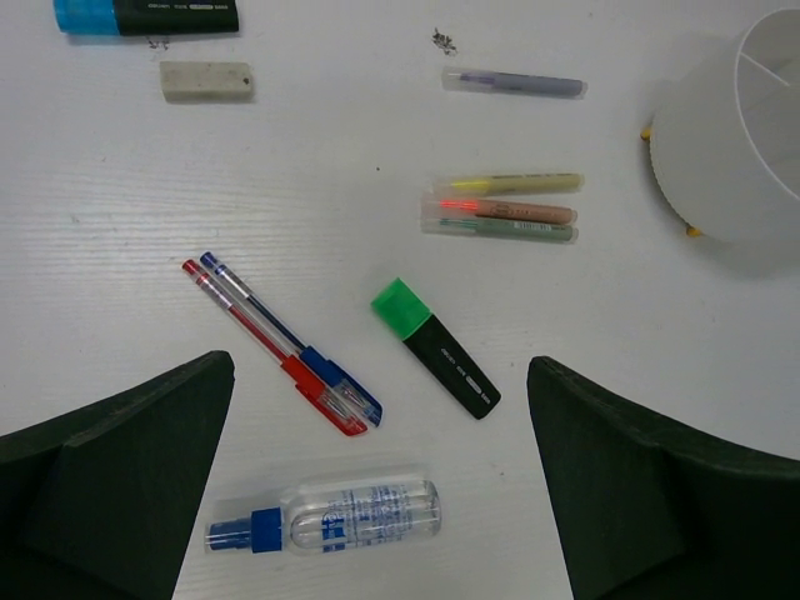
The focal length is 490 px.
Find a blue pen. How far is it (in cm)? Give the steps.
Pixel: (329, 371)
Endpoints: (200, 257), (381, 418)
Size in the image = √((381 - 200)² + (418 - 257)²) = 242 px
Actual size ≈ 14.7 cm
Depth = focal length · actual size / size in the image = 490 · 14.7 / 242 = 29.8 cm
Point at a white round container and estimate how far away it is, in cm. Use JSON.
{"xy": [726, 125], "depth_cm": 30.6}
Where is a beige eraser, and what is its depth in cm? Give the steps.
Pixel: (188, 81)
Endpoints: (161, 81), (251, 81)
Size in the image = 251 - 161 = 90 px
Actual size ≈ 5.4 cm
Depth = focal length · actual size / size in the image = 490 · 5.4 / 90 = 29.4 cm
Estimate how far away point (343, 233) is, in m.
0.323
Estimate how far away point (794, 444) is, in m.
0.385
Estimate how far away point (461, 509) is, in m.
0.314
